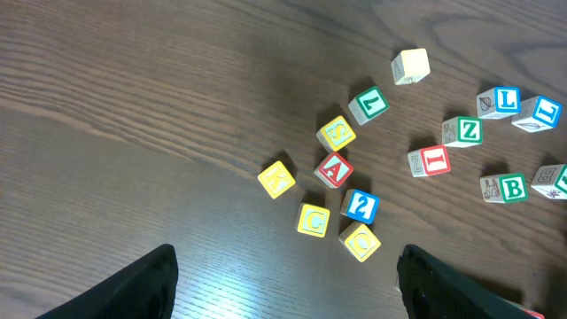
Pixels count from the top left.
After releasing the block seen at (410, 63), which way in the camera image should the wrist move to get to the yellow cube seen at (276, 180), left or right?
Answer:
Left
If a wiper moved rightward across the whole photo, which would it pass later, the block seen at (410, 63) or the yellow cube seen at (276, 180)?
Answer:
The block
